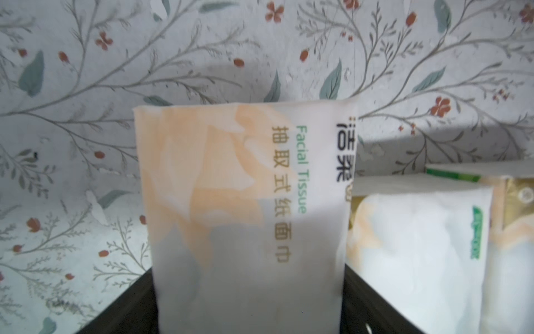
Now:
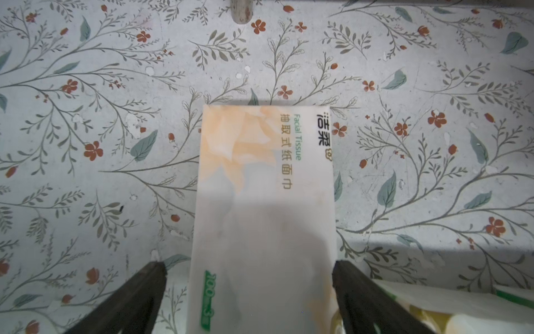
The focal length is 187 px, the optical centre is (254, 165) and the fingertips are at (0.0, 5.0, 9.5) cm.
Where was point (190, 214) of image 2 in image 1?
[116, 148]
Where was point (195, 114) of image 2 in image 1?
[84, 19]
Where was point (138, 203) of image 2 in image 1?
[52, 146]
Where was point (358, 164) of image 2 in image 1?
[299, 56]
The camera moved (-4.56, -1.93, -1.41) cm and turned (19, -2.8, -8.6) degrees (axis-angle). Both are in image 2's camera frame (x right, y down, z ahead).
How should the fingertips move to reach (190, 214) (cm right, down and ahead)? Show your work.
In image 1: (116, 148)
Lens distortion: small
Corrected for the turn = (116, 148) rotated by (-19, 2.8, 8.6) degrees = (128, 191)
Disparity in x = 128 - 190 = -62 px
Pixels from centre = 128 - 254 = -126 px
Depth = (focal length × move right - pixels from centre × move ahead) / disparity = (187 × (-4.56) - (-126) × (-1.41)) / (-62) = (-852.72 - 177.66) / (-62) = -1030.38 / (-62) = 16.6 cm
Right of the camera ≈ -5.6 cm
Down from the camera ≈ 4.1 cm
From the fingertips = (right, down, depth) - fingertips = (-5.6, 4.1, 16.6) - (0.0, 5.0, 9.5) = (-5.6, -0.9, 7.1) cm
Would the fingertips close on that exact spot? no
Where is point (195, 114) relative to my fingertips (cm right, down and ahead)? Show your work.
In image 1: (84, 19)
Lens distortion: small
Corrected for the turn = (84, 19) rotated by (-19, 2.8, 8.6) degrees = (142, 87)
Disparity in x = 142 - 195 = -53 px
Pixels from centre = 142 - 254 = -112 px
Depth = (focal length × move right - pixels from centre × move ahead) / disparity = (187 × (-4.56) - (-112) × (-1.41)) / (-53) = (-852.72 - 157.92) / (-53) = -1010.64 / (-53) = 19.1 cm
Right of the camera ≈ -6.0 cm
Down from the camera ≈ -4.9 cm
From the fingertips = (right, down, depth) - fingertips = (-6.0, -4.9, 19.1) - (0.0, 5.0, 9.5) = (-6.0, -9.9, 9.6) cm
Would the fingertips close on that exact spot? no
